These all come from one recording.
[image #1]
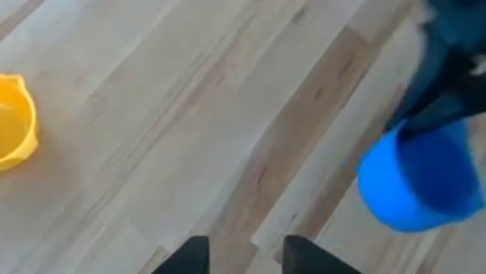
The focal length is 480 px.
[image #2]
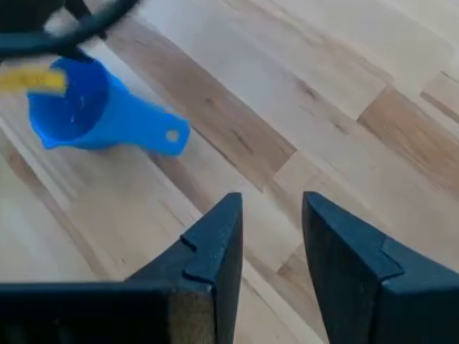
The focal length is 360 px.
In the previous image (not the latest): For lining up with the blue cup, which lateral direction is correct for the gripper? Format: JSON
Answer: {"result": "right"}
